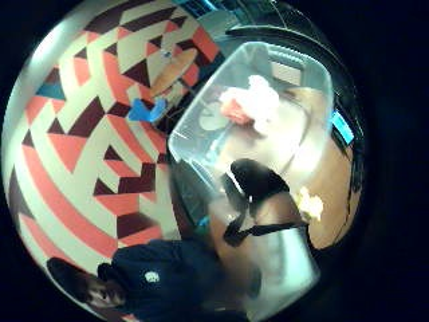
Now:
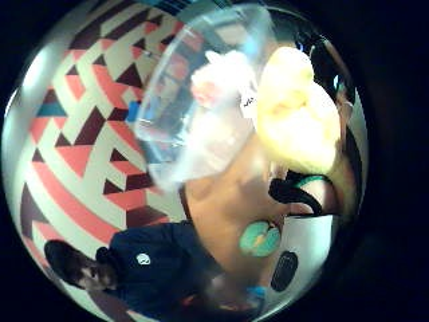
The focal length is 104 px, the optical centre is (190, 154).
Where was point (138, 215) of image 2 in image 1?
[129, 222]
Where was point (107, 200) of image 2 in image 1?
[98, 202]
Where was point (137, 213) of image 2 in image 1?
[128, 220]
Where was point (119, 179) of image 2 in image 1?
[112, 180]
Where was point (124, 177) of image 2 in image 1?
[117, 179]
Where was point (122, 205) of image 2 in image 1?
[113, 210]
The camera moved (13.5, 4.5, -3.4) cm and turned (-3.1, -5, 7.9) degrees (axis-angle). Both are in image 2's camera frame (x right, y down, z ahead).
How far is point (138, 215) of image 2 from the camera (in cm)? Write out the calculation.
Same point in image 1: (129, 222)
Lens distortion: too large to triangulate
Depth ~ 107.0 cm
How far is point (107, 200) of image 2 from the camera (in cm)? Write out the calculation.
Same point in image 1: (98, 202)
Lens distortion: too large to triangulate
Depth ~ 91.6 cm
